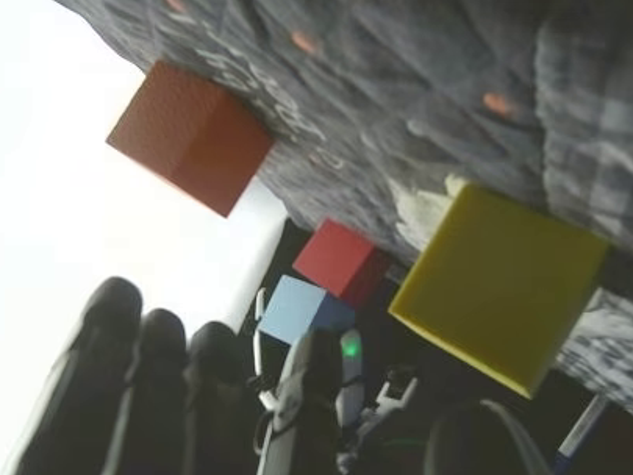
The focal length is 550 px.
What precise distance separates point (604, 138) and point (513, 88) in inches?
0.85

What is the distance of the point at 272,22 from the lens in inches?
6.66

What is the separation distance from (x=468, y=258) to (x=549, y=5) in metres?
0.09

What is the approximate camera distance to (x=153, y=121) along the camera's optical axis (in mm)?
303

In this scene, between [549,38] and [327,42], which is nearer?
[549,38]

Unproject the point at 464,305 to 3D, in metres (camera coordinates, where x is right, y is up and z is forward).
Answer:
(0.048, -0.022, 0.175)

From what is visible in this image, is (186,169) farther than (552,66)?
Yes

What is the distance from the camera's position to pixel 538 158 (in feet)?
0.46

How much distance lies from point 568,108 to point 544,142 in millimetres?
21

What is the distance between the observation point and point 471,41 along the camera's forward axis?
0.378 feet

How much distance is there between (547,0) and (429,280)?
0.10 metres

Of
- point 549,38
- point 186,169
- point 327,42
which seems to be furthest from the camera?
point 186,169

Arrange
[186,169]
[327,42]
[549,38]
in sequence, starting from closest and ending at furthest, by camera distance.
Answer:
[549,38], [327,42], [186,169]

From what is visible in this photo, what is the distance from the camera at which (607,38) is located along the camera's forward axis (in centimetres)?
9.5

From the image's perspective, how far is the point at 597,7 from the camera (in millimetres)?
94

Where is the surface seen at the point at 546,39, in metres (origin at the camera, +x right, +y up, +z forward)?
(0.041, 0.036, 0.101)

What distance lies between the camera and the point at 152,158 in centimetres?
29.8

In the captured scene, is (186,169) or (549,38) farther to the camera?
(186,169)

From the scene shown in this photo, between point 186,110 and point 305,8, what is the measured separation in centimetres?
16.1

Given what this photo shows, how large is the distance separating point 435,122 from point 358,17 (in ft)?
0.13

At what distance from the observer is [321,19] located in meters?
0.15

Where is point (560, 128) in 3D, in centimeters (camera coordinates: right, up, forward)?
(5.3, 2.4, 12.2)

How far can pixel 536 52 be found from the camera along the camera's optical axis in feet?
0.34
